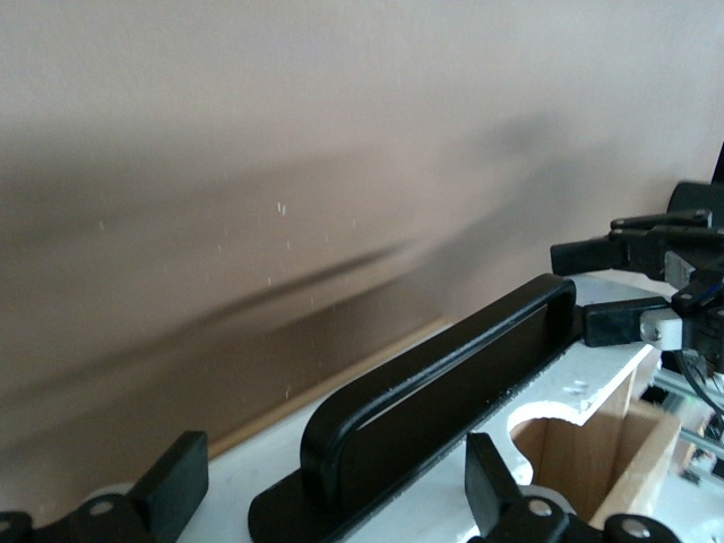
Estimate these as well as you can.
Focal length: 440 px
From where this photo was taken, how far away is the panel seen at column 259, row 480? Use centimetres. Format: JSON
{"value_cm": 16.5}
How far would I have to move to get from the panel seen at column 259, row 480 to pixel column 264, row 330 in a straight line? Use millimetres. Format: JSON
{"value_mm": 144}
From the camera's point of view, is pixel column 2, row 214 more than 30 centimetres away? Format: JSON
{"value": false}
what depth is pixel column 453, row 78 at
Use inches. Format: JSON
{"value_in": 13.9}
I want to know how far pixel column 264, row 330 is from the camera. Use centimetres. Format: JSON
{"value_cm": 30.0}
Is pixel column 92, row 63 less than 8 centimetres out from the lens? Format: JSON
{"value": false}
